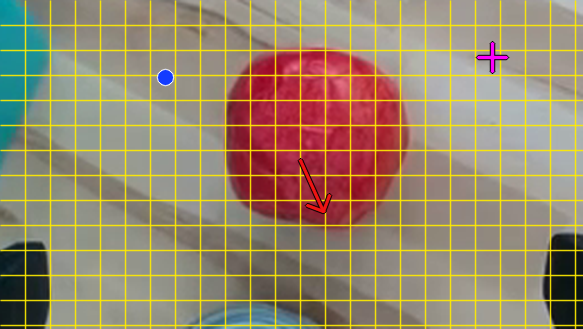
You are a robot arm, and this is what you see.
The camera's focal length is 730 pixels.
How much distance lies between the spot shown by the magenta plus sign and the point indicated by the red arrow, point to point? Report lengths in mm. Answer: Roughly 122 millimeters in a straight line.
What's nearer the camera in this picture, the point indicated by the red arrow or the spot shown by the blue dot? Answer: It looks like the point indicated by the red arrow is nearer.
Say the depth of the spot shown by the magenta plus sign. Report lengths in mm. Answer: Roughly 350 millimeters from the viewpoint.
